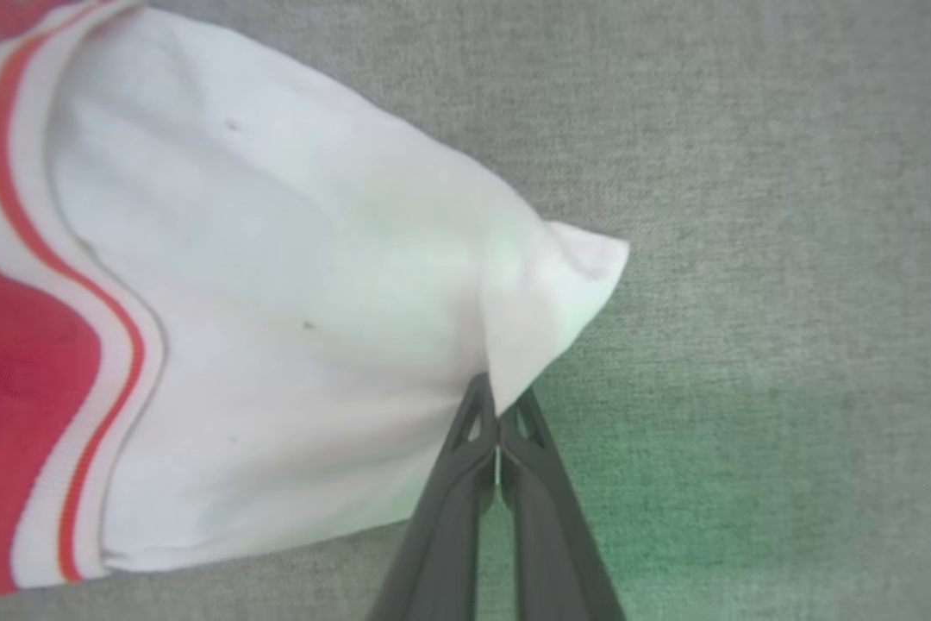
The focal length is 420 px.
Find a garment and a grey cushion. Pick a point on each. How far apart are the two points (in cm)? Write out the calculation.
Garment: pixel (241, 272), depth ≈ 9.2 cm
Grey cushion: pixel (789, 398), depth ≈ 9.6 cm
Gap in the image plane ≈ 12.7 cm
Depth gap = 9.6 − 9.2 = 0.4 cm
Straight-line distance = √(gap in the image plane² + depth gap²) = √(12.7² + 0.4²) = 12.7 cm
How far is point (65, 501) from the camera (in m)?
0.093
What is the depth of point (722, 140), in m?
0.095
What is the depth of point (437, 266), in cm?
9.2
